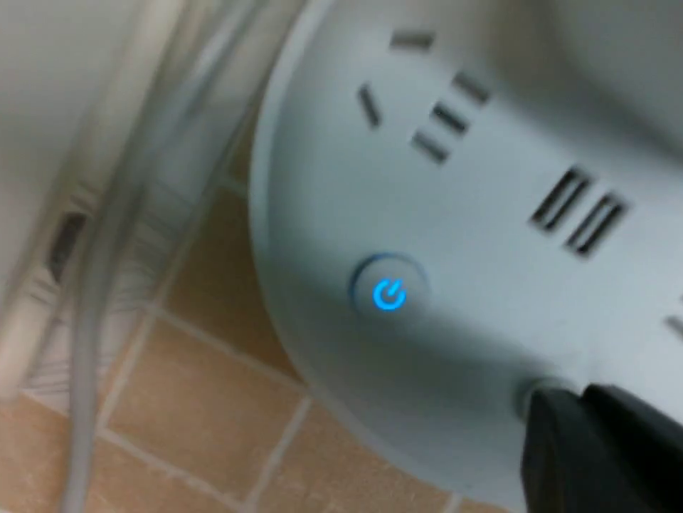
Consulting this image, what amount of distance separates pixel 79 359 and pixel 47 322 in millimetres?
22

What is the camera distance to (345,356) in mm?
159

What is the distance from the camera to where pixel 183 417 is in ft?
0.618

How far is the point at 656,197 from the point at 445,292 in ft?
0.170

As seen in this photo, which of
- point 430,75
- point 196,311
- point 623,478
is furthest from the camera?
point 196,311

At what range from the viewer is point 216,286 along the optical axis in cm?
17.9

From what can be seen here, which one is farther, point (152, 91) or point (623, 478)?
point (152, 91)

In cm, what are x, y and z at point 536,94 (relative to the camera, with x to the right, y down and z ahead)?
(4.4, -3.6, 14.7)

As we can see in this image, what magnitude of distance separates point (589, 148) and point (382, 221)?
49mm

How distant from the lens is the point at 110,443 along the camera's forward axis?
0.623 ft

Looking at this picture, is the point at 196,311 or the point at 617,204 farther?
the point at 196,311

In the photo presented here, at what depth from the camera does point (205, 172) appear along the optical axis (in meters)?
0.171

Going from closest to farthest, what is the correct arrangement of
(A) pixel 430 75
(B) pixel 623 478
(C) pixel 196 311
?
1. (B) pixel 623 478
2. (A) pixel 430 75
3. (C) pixel 196 311

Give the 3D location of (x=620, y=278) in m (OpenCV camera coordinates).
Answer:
(0.065, 0.005, 0.153)

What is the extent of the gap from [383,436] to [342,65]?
9.0 cm

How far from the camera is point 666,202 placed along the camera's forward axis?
0.149 meters

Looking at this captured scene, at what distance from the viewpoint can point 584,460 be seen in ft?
0.304

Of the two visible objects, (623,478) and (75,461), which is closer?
(623,478)

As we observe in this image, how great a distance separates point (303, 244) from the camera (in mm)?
157

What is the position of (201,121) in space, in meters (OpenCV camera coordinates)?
(-0.036, -0.035, 0.166)

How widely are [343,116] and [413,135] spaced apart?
17 mm

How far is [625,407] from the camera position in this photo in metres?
0.109
